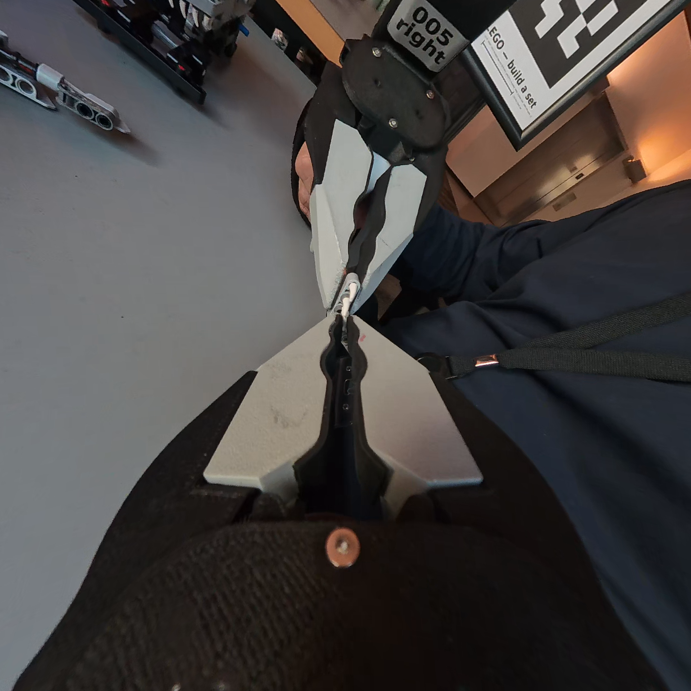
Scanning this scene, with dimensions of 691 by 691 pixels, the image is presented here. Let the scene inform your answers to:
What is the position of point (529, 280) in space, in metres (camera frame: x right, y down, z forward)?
(0.166, -0.059, 0.261)

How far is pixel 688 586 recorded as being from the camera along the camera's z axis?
0.409 feet

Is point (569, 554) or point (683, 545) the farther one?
point (683, 545)

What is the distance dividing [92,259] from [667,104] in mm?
6589

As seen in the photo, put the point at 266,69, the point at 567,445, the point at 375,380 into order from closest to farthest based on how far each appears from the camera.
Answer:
the point at 375,380
the point at 567,445
the point at 266,69

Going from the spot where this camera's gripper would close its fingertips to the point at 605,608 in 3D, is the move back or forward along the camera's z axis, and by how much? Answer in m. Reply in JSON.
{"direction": "back", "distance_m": 0.106}

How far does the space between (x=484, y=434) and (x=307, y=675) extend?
0.059 meters

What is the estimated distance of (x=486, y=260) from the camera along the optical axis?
38.8 centimetres

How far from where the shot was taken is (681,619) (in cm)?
12.5

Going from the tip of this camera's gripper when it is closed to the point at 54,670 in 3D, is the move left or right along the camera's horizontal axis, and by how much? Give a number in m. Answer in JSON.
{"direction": "left", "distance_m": 0.040}

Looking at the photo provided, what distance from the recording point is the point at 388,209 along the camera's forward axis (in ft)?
0.543

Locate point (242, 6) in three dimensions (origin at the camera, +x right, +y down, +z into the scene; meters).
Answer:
(-0.087, -0.287, 0.245)

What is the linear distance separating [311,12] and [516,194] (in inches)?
229.98

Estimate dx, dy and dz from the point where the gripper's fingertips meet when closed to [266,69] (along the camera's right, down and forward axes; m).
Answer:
(-0.100, -0.336, 0.217)

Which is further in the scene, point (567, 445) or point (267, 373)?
point (567, 445)

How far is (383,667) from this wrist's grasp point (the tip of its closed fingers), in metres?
0.128

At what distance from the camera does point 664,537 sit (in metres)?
0.133

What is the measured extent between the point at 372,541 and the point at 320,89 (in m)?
0.202

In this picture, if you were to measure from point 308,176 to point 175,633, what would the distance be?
21.8 cm

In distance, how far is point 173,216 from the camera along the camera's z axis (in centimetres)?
17.4

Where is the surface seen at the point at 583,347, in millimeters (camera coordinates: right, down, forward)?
(159, 1, 194)

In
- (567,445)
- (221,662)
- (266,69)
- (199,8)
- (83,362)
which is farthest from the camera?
(266,69)

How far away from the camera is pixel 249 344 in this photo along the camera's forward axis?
0.168m

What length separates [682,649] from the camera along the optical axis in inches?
4.87

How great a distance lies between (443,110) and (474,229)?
24.6cm

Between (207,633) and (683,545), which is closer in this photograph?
(207,633)

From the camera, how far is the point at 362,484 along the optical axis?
0.253 ft
